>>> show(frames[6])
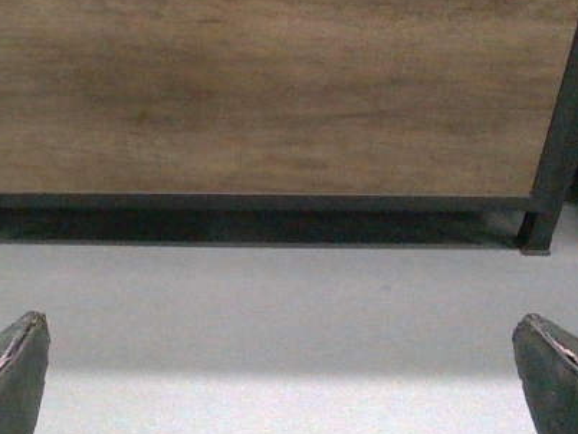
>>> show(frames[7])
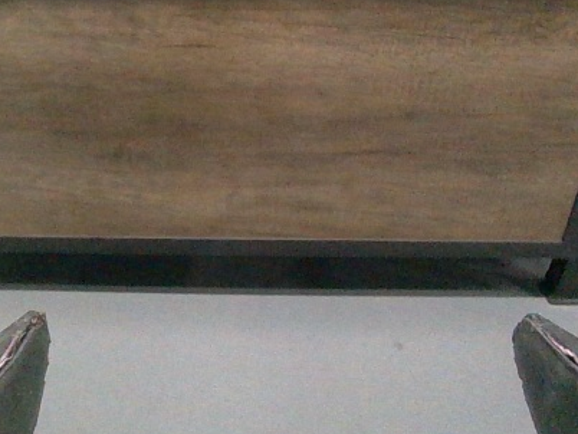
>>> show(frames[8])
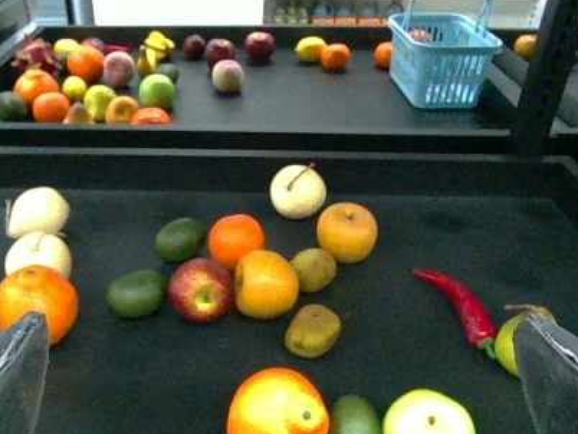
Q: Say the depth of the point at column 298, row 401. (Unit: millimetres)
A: approx. 520 millimetres
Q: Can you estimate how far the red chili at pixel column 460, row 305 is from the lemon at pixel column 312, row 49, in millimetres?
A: approx. 1082 millimetres
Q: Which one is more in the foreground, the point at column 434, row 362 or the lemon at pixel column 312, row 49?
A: the point at column 434, row 362
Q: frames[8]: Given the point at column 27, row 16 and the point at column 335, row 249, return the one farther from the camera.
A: the point at column 27, row 16
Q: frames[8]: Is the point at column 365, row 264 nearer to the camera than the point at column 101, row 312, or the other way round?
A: the point at column 101, row 312
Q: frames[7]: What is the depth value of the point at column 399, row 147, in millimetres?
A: approx. 779 millimetres
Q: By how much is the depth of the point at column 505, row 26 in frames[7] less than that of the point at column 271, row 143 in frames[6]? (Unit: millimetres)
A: 177 millimetres
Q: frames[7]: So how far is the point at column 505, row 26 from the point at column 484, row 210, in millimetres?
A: approx. 260 millimetres
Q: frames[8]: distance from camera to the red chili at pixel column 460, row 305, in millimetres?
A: approx. 748 millimetres
